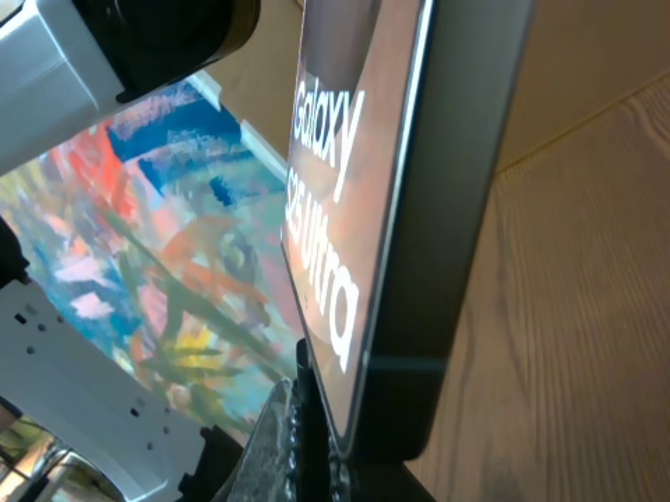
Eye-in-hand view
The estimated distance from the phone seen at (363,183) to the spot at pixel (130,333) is 141.4 centimetres.
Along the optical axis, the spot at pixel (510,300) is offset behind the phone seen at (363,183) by 45.8 centimetres.
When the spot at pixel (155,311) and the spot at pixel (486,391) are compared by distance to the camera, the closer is the spot at pixel (486,391).
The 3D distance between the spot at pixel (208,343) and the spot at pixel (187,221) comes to 40.8 centimetres.
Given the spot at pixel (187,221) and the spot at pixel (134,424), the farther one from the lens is the spot at pixel (187,221).
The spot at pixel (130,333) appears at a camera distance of 129.8 centimetres.
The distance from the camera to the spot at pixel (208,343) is 123.4 centimetres.
